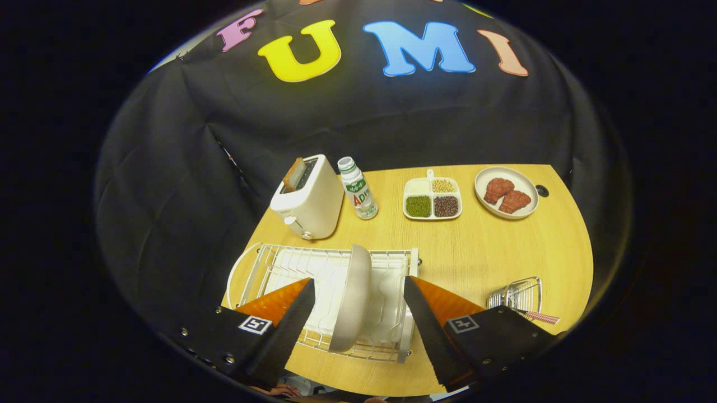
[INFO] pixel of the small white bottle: x=358, y=187
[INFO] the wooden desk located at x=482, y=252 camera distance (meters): 0.340
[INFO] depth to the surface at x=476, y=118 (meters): 0.514
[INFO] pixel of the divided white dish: x=432, y=199
